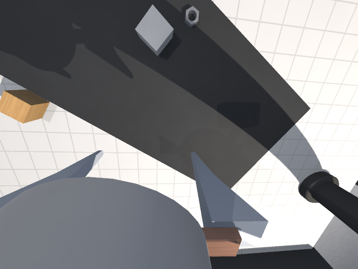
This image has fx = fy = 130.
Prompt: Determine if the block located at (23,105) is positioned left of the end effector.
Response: yes

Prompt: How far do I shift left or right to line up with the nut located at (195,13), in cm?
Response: 6.1 centimetres to the right, approximately.

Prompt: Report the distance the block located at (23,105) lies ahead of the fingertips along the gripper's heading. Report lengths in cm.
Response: About 8.3 centimetres, forward only.

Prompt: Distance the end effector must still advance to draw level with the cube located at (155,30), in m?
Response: About 0.097 metres.

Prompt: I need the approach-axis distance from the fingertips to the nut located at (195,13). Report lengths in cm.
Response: Close to 13.0 centimetres.

